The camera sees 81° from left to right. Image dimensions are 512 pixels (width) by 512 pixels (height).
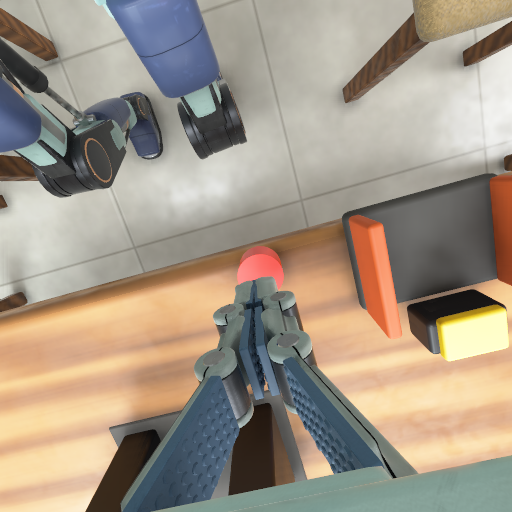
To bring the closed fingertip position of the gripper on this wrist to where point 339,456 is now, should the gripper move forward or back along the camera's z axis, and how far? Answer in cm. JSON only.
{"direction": "back", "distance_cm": 9.8}

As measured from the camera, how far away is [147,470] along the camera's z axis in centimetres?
7.2

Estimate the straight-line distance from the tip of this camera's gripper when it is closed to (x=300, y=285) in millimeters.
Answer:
101

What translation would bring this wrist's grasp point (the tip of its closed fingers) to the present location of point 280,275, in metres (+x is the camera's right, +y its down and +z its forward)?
(0.017, -0.015, 0.062)

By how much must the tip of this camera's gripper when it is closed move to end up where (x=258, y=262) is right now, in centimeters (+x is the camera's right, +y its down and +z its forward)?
(0.0, -2.5, 5.9)

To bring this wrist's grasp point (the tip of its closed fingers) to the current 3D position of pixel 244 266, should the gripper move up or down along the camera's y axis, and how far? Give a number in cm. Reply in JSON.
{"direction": "up", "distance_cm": 2.2}

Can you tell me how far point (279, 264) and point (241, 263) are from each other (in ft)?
0.10

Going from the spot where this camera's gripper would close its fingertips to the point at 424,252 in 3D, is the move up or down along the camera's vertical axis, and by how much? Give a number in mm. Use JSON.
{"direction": "up", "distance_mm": 33}

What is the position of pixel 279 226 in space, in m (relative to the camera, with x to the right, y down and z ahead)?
(0.080, -0.101, 1.013)

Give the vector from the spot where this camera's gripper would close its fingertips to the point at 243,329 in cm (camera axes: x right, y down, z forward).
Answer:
(-0.7, 0.1, -4.2)

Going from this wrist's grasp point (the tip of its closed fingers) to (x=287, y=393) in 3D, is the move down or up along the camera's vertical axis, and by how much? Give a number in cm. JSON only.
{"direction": "down", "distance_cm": 1.8}

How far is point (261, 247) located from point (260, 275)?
2.9cm

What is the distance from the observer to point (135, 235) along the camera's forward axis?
102.6 centimetres

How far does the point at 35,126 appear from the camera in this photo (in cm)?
40.1

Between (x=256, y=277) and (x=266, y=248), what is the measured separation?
30mm

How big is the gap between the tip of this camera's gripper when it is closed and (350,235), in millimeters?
109

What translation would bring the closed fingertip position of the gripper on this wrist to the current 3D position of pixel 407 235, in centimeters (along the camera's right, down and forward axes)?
(11.7, -4.6, 6.5)

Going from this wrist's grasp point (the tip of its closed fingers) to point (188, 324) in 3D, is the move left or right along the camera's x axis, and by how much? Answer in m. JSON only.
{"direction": "left", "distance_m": 0.064}

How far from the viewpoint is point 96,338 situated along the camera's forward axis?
27.7 centimetres

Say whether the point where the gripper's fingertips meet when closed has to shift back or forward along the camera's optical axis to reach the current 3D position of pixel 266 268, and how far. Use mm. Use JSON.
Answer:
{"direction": "forward", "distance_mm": 61}
